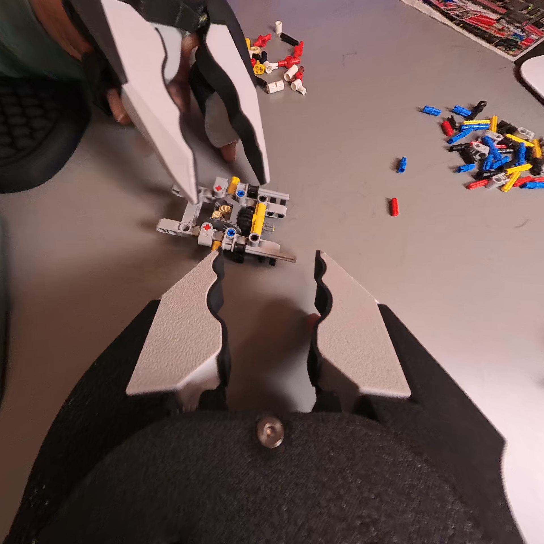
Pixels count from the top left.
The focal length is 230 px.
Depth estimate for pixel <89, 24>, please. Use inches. I'd say 4.2 in.
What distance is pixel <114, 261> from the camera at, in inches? I'd say 6.9 in.
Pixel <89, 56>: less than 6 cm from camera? No
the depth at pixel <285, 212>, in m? Close to 0.172 m.
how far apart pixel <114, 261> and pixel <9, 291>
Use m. They're about 0.076 m apart.
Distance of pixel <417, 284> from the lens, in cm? Its depth is about 16.5 cm.
